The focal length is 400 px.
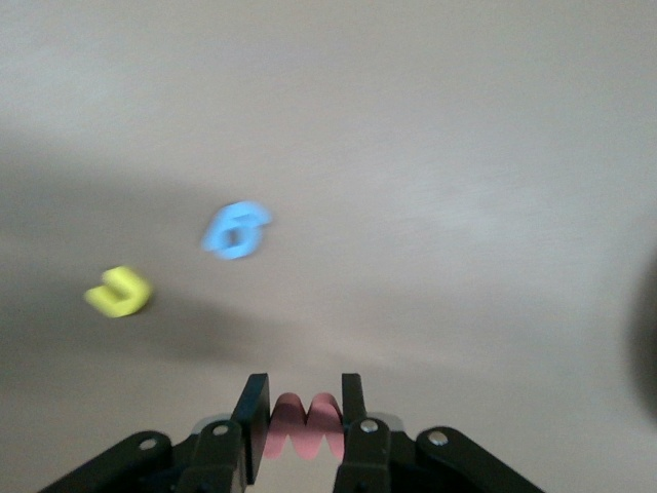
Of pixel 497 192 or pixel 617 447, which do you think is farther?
pixel 617 447

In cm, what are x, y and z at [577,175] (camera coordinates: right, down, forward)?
(16.1, -4.8, 25.7)

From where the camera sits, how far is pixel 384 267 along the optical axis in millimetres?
247

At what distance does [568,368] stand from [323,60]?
260 mm

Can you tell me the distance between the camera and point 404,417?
0.860 feet

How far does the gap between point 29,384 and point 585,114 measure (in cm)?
37.7

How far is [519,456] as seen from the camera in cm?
27.8

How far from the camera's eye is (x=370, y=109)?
0.23 m

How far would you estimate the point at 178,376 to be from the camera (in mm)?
239

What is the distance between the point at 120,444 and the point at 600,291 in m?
0.29

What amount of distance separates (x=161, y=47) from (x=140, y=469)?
206mm

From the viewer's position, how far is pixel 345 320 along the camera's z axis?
9.77 inches

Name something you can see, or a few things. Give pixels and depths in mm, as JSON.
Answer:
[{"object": "blue letter", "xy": [237, 228], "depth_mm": 228}, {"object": "pink zigzag foam letter", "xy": [305, 427], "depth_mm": 147}, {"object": "yellow letter", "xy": [119, 291], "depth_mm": 224}]

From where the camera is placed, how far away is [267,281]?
0.783ft

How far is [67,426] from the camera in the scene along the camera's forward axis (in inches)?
9.19

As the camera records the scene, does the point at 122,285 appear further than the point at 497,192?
No

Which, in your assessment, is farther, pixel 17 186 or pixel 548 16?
pixel 548 16

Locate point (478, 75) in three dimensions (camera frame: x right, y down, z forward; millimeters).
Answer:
(90, -105, 240)
